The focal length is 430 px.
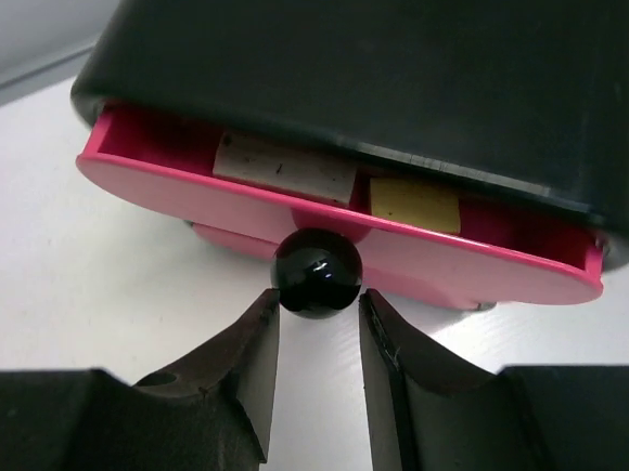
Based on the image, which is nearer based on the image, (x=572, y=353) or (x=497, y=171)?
(x=497, y=171)

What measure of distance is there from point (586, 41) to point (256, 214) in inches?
4.67

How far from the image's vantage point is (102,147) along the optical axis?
0.467ft

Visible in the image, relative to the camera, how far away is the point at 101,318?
0.944 feet

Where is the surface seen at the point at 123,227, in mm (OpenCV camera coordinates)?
(-136, -5, 306)

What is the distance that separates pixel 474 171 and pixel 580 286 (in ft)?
0.172

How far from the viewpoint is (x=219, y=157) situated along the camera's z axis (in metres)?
0.144

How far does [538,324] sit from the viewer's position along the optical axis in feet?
0.912

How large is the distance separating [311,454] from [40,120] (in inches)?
12.47

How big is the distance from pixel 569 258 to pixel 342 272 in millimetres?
71

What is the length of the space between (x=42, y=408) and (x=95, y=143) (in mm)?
127

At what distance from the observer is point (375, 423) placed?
0.115 metres

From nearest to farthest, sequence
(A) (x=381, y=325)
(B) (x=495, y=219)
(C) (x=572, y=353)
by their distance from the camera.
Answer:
(A) (x=381, y=325), (B) (x=495, y=219), (C) (x=572, y=353)

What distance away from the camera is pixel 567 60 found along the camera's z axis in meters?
0.124

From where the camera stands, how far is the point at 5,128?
1.091 ft

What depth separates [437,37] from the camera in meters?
0.128

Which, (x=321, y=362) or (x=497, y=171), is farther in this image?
(x=321, y=362)

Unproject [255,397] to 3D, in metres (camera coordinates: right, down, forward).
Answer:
(-0.014, 0.038, 0.099)

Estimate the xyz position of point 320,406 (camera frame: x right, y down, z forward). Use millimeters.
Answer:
(4, 108, 268)

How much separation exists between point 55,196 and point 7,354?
0.369 feet

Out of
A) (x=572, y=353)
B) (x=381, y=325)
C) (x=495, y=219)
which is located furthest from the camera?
(x=572, y=353)

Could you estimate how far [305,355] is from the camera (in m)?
0.277

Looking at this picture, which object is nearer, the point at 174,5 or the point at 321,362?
the point at 174,5
